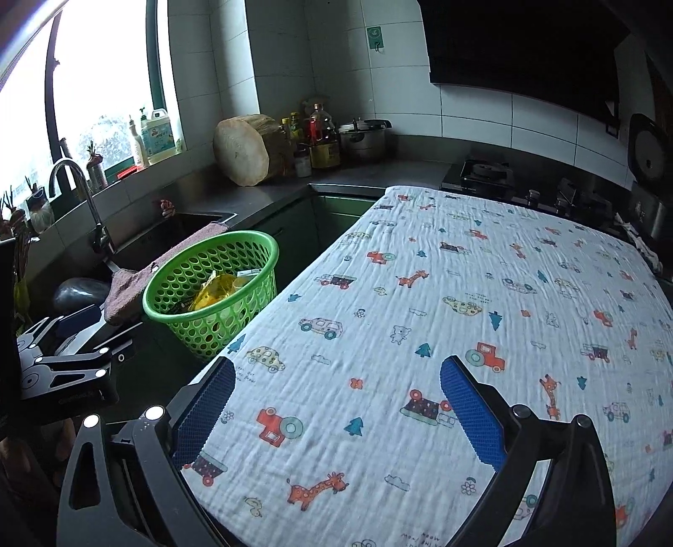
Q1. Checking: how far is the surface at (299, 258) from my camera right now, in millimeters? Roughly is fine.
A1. 910mm

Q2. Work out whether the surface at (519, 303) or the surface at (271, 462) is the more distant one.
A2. the surface at (519, 303)

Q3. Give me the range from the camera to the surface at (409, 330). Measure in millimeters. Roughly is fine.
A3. 278mm

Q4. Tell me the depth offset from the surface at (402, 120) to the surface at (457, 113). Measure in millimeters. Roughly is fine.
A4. -150mm

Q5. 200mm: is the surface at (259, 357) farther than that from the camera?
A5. yes

